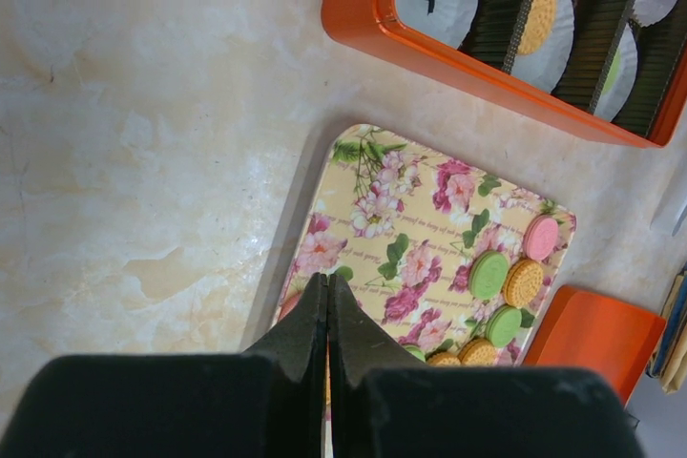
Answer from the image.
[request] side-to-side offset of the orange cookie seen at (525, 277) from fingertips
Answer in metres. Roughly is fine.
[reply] 0.19 metres right, roughly.
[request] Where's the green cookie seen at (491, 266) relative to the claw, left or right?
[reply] The green cookie seen at (491, 266)? right.
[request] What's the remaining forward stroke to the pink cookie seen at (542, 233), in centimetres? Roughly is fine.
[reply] Something like 17 centimetres.
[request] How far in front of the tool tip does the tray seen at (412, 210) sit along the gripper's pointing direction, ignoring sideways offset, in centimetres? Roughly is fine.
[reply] 13 centimetres.
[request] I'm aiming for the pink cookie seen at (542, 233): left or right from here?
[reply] Should be right.
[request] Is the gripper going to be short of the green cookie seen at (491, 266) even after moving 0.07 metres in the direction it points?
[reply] Yes.
